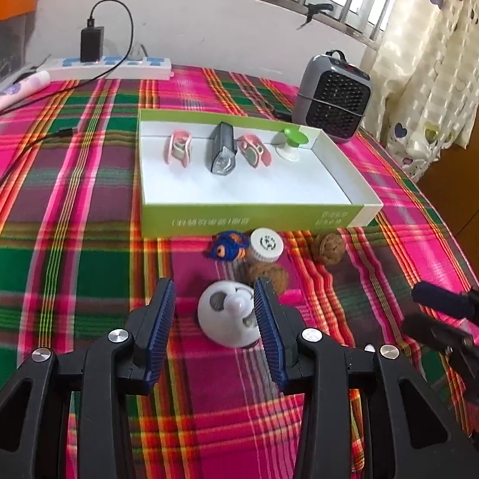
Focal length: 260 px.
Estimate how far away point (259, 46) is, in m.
0.560
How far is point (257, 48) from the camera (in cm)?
56.3
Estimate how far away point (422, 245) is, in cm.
27.0
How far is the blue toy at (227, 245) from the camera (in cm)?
19.1
